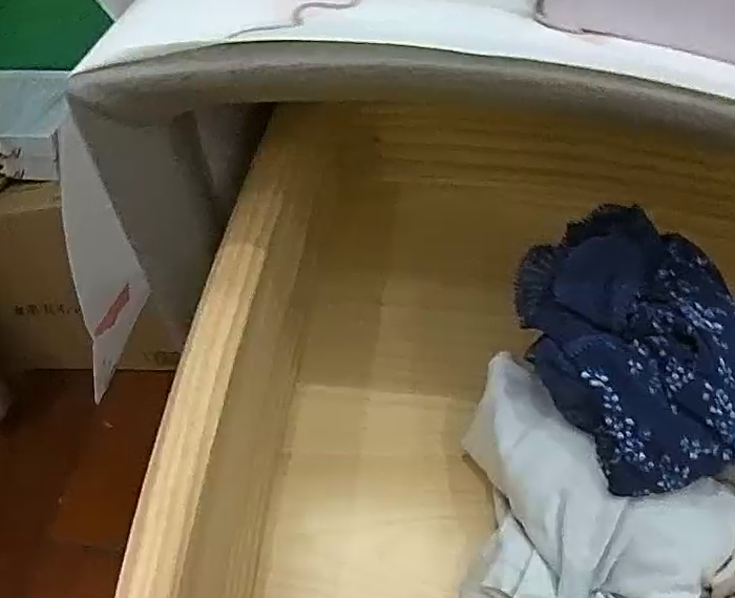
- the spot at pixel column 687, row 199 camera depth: 12 inches
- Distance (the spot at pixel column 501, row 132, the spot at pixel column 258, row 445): 7 inches
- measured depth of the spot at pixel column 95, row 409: 24 inches
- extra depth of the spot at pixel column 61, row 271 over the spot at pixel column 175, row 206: 13 inches
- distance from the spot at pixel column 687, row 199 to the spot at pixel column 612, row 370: 7 inches
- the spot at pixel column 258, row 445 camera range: 8 inches
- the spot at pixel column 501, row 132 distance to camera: 11 inches
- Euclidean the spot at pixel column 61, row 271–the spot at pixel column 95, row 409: 7 inches
